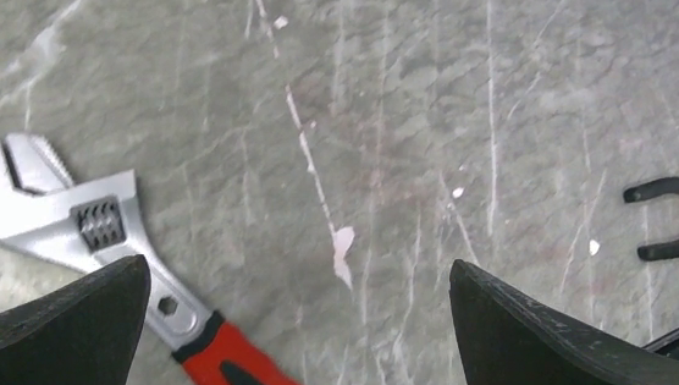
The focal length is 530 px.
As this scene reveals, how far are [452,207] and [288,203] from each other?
0.101 meters

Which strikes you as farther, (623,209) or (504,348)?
(623,209)

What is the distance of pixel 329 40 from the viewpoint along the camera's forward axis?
1.009 ft

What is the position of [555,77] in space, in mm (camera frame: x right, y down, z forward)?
(146, -78, 365)

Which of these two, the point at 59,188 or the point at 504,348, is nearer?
the point at 504,348

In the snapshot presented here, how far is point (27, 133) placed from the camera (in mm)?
240

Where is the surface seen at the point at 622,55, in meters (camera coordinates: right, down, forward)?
(0.206, -0.100, 0.394)

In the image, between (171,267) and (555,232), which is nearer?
(171,267)

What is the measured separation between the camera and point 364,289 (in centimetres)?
28.7

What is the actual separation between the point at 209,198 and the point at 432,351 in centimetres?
14.9

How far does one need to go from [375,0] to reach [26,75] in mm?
198

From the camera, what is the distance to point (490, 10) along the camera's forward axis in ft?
1.169

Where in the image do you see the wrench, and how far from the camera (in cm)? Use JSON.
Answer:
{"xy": [83, 223], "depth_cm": 23.1}

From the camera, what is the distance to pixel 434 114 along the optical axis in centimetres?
32.4

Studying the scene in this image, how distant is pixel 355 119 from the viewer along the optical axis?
30.4cm

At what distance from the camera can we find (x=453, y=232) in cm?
31.4

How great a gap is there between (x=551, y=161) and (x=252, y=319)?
219 mm

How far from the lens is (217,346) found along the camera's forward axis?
240 mm
